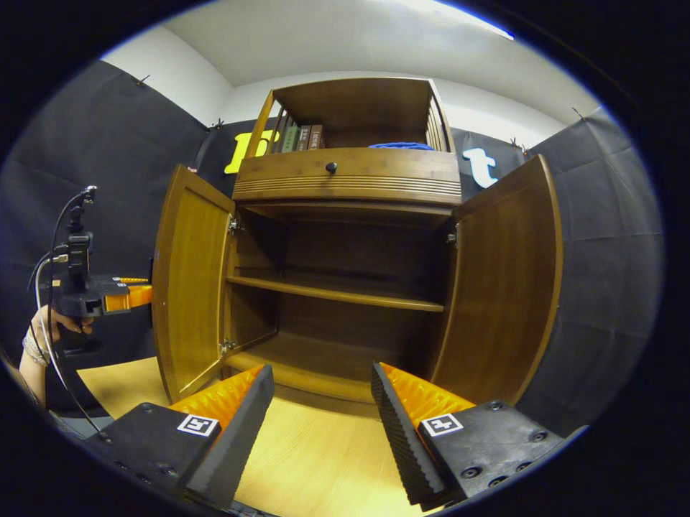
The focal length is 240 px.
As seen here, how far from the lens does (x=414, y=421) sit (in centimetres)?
7.2

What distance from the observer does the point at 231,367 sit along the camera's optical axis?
554mm

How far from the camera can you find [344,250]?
856mm

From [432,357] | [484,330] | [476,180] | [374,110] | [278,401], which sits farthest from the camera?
[476,180]

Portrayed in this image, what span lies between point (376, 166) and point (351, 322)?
639 mm

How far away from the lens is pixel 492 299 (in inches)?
10.78

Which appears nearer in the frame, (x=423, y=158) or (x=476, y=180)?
(x=423, y=158)

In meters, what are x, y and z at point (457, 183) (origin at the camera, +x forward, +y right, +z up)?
(0.438, 0.250, 0.185)

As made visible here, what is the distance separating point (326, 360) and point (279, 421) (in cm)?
29.5

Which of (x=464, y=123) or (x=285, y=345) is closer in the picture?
(x=285, y=345)

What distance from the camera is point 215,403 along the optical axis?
7.8cm

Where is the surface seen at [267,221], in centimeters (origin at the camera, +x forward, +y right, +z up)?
(72.7, -25.8, 14.2)

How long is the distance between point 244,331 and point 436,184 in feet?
2.305

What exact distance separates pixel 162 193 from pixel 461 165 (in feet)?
4.878

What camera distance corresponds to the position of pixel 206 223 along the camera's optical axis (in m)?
0.433

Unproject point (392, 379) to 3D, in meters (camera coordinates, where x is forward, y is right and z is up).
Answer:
(0.117, 0.030, -0.081)

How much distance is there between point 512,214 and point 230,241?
0.603 metres

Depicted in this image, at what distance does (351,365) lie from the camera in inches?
26.53

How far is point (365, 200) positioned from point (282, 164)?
0.805 ft

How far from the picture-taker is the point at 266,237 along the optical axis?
2.408 ft

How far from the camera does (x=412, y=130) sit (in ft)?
2.769

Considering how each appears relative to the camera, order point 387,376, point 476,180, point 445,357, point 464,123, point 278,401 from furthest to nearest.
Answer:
point 464,123 → point 476,180 → point 278,401 → point 445,357 → point 387,376

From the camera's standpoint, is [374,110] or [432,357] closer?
[432,357]
